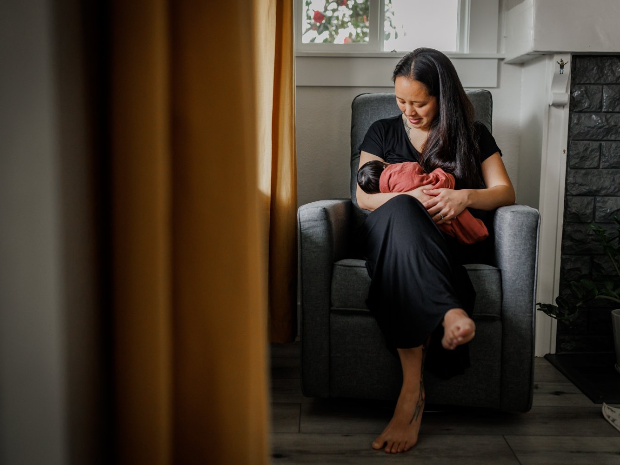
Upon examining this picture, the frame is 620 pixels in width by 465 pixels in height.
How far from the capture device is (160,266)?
35 centimetres

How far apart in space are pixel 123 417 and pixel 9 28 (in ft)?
0.87

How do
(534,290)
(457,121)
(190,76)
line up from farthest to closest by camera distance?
(457,121)
(534,290)
(190,76)

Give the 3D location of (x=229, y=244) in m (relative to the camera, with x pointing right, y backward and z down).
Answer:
(-0.06, -0.35, 0.01)

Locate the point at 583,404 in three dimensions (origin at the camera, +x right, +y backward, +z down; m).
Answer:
(0.88, -1.62, 0.55)

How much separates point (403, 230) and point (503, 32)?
1.36 meters

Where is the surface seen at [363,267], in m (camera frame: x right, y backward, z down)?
(0.16, -1.49, 0.10)

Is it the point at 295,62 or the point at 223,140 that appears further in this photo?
the point at 295,62

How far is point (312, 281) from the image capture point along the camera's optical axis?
1.50 m

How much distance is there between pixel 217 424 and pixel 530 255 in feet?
4.21

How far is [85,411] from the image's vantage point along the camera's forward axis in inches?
14.2

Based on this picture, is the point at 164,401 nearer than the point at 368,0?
Yes

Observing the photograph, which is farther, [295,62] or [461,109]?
[295,62]

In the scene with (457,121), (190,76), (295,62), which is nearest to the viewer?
(190,76)

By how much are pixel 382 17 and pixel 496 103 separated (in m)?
0.65

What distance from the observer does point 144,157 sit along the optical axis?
1.12 feet

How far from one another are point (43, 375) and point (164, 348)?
8cm

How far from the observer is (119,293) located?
0.35m

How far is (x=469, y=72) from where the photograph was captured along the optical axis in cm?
223

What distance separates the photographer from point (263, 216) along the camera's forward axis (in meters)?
1.58

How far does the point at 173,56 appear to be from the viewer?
0.35 m

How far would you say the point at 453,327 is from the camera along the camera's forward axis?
120 cm

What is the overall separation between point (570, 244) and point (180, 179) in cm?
206
